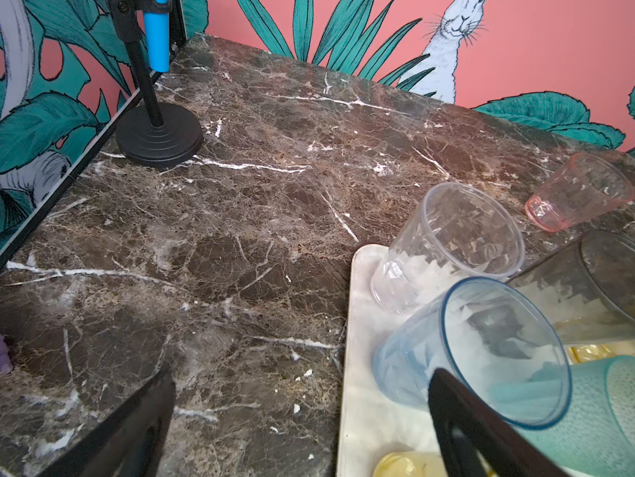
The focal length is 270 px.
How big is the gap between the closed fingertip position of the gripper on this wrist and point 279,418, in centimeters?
19.1

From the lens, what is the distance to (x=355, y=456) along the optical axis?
0.249 meters

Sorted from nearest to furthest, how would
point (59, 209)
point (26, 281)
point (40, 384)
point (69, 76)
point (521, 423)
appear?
point (521, 423)
point (40, 384)
point (26, 281)
point (59, 209)
point (69, 76)

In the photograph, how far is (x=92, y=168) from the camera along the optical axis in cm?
32.7

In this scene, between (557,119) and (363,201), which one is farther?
(557,119)

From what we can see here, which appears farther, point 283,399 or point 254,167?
point 254,167

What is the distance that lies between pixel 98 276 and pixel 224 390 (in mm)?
175

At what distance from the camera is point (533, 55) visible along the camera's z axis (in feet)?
1.715

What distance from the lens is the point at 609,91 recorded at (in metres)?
0.560

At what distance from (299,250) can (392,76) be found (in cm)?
44.7

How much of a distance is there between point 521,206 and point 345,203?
312mm

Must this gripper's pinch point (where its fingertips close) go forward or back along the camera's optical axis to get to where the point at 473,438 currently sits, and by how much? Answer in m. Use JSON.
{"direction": "back", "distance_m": 0.018}

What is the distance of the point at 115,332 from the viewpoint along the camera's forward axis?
0.250m

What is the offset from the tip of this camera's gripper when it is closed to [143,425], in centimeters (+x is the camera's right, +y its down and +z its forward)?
(-4.2, 0.2, -2.1)

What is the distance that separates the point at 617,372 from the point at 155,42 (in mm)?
505

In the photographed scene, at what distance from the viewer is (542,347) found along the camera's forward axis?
19.2cm

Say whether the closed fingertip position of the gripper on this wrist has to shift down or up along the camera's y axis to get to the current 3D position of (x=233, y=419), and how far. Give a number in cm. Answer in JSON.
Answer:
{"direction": "down", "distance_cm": 10.5}

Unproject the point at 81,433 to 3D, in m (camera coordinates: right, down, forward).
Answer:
(-0.196, 0.151, 0.212)

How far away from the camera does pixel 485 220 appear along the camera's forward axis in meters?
0.247

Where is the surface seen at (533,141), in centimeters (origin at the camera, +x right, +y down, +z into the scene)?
(44.3, -18.8, 58.2)

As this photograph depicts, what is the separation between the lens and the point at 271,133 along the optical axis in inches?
16.87

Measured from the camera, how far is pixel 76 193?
1.005 feet

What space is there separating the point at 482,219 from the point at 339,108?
0.344 m

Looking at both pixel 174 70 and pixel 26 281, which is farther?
pixel 174 70

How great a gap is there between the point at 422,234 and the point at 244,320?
7.63 inches

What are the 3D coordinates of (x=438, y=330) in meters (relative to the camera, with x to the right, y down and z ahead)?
(0.074, 0.053, 0.174)

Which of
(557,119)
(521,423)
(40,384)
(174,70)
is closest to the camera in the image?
(521,423)
